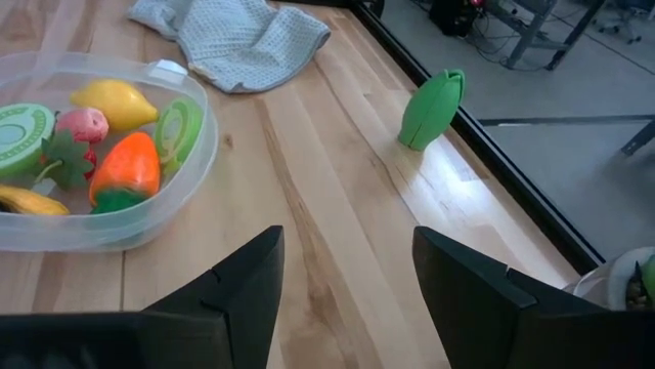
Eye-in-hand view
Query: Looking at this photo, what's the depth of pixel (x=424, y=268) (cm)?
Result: 9.8cm
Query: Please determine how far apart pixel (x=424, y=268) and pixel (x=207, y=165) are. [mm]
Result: 188mm
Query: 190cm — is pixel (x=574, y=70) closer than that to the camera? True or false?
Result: False
